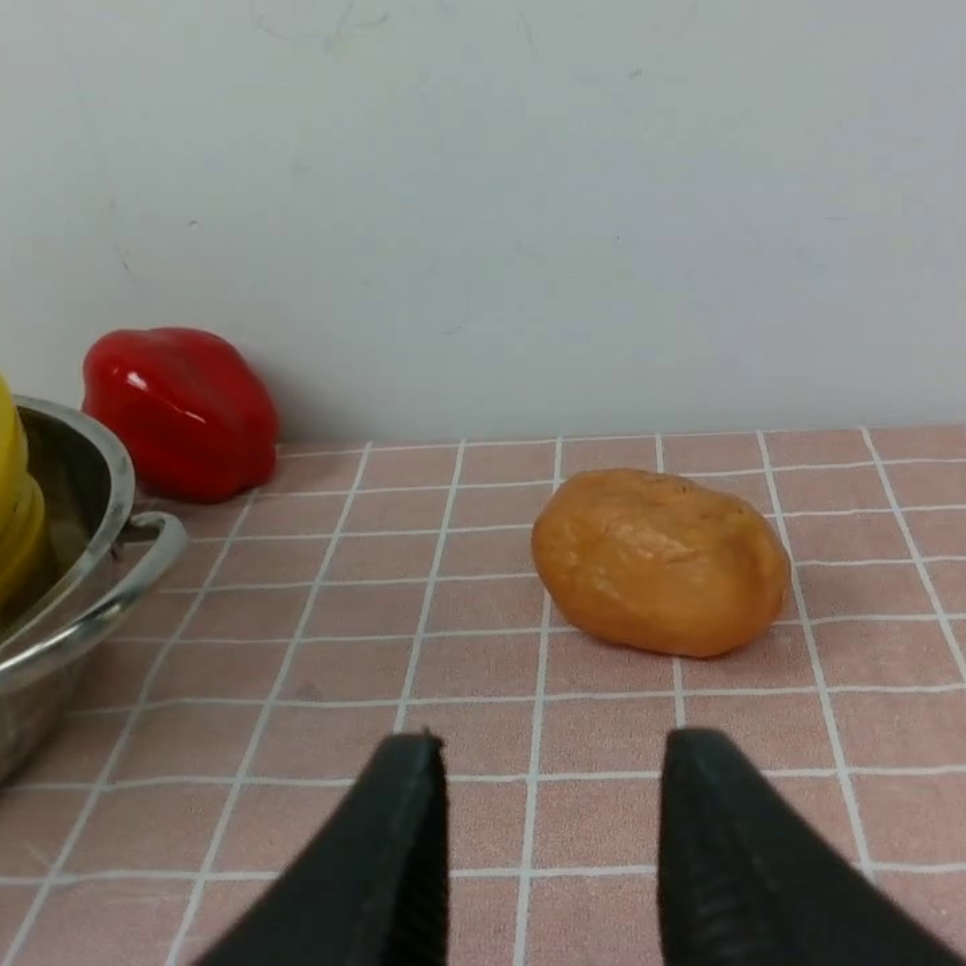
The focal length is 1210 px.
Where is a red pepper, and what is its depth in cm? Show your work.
Location: (177, 408)
Edges: (122, 330), (247, 490)
Size in pixels = √((247 − 122)² + (490 − 330)²) = 203 px
Physical size ≈ 8.6 cm
Depth = focal length × physical size / size in pixels = 1210 × 8.6 / 203 = 51.3 cm
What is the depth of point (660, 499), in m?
0.395
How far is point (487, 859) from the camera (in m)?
0.335
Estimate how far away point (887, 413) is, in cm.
55.3
